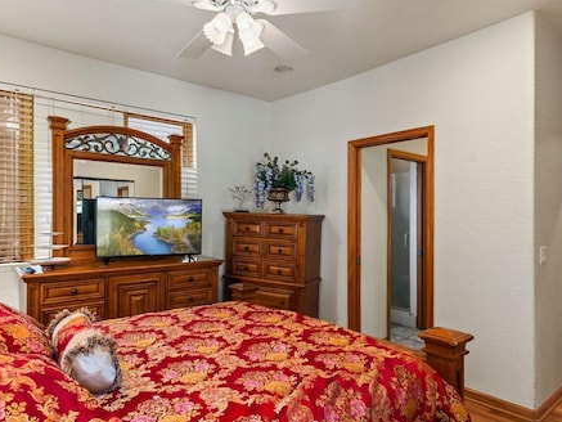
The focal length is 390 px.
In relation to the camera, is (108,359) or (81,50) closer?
(108,359)

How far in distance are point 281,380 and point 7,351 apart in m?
1.02

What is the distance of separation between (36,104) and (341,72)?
9.01 feet

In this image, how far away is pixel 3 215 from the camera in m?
3.05

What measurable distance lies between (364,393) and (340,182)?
9.28 ft

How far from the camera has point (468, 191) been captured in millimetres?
3020

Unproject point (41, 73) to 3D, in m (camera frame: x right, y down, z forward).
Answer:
(-2.00, -1.14, 3.23)

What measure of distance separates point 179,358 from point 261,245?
7.81 ft

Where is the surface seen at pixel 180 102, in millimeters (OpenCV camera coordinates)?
(-1058, -1136, 4081)

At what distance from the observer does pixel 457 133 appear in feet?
10.2

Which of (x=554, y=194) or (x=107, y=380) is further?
(x=554, y=194)

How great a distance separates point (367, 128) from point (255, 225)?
4.89ft

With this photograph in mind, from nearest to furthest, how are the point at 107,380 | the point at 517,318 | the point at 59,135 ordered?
the point at 107,380 → the point at 517,318 → the point at 59,135

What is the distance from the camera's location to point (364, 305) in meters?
4.01

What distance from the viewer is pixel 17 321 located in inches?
64.4

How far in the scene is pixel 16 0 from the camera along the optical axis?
101 inches

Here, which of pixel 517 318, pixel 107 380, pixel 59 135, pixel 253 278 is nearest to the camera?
pixel 107 380

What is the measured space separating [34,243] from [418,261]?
4114 millimetres

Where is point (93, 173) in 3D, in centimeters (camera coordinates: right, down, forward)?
(-169, -34, 347)

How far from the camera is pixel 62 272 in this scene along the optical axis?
291cm

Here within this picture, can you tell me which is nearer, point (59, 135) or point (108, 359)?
point (108, 359)

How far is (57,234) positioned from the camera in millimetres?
3266

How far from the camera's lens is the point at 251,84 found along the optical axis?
4.21 metres
